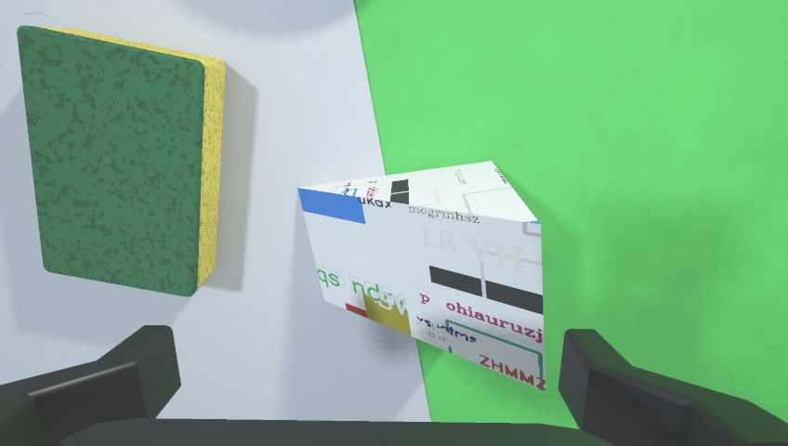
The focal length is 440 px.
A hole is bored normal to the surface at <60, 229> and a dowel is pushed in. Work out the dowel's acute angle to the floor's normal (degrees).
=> 0 degrees
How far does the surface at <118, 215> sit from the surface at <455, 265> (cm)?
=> 15.1 centimetres
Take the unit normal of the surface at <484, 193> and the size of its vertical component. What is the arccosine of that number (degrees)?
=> 90 degrees
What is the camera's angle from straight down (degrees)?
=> 22 degrees
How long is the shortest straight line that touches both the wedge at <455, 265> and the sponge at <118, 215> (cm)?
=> 3.8 centimetres
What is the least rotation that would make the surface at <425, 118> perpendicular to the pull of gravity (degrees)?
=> 0 degrees
